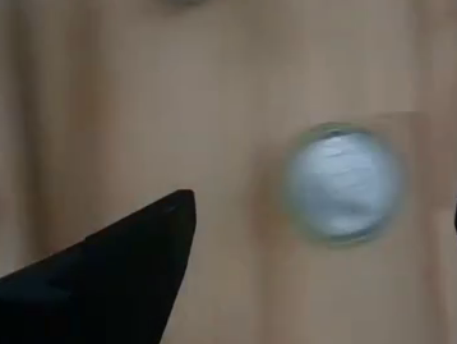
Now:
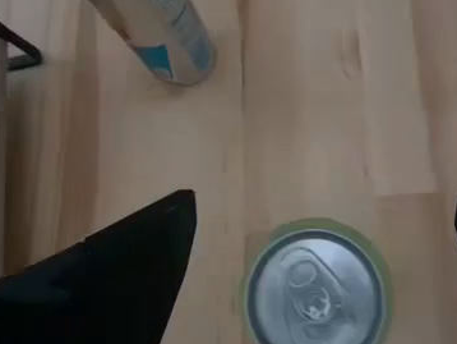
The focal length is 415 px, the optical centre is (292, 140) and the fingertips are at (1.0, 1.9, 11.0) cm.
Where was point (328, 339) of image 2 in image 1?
[350, 214]
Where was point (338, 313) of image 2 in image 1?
[358, 194]
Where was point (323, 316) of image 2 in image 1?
[346, 197]
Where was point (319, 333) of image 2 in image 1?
[343, 209]
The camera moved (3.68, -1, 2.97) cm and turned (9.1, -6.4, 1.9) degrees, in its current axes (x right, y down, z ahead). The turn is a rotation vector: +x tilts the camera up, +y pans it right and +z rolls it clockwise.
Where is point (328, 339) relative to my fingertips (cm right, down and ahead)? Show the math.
Same point in image 1: (350, 214)
Lens distortion: small
Corrected for the turn = (350, 214) rotated by (-9.1, 6.4, -1.9) degrees = (406, 284)
Shift in x = 406 - 328 = 78 px
Pixels from centre = 406 - 292 = 114 px
Depth = (focal length * move right - pixels from centre * move ahead) / shift = (415 * 3.68 - 114 * 2.97) / 78 = (1527.2 - 338.58) / 78 = 1188.62 / 78 = 15.2 cm
Right of the camera = (x - centre x) * depth / focal length = (328 - 292) * 15.2 / 415 = 1.3 cm
Down from the camera = (y - centre y) * depth / focal length = (339 - 140) * 15.2 / 415 = 7.3 cm
Offset = (right, down, depth) - fingertips = (1.3, 7.3, 15.2) - (1.0, 1.9, 11.0) = (0.3, 5.4, 4.2) cm
Is that point where the fingertips would close? no
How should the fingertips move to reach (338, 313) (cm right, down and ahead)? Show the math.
Same point in image 1: (358, 194)
Lens distortion: small
Corrected for the turn = (358, 194) rotated by (-9.1, 6.4, -1.9) degrees = (413, 262)
Shift in x = 413 - 338 = 75 px
Pixels from centre = 413 - 292 = 121 px
Depth = (focal length * move right - pixels from centre * move ahead) / shift = (415 * 3.68 - 121 * 2.97) / 75 = (1527.2 - 359.37) / 75 = 1167.83 / 75 = 15.6 cm
Right of the camera = (x - centre x) * depth / focal length = (338 - 292) * 15.6 / 415 = 1.7 cm
Down from the camera = (y - centre y) * depth / focal length = (313 - 140) * 15.6 / 415 = 6.5 cm
Offset = (right, down, depth) - fingertips = (1.7, 6.5, 15.6) - (1.0, 1.9, 11.0) = (0.7, 4.6, 4.6) cm
Is that point where the fingertips would close? no
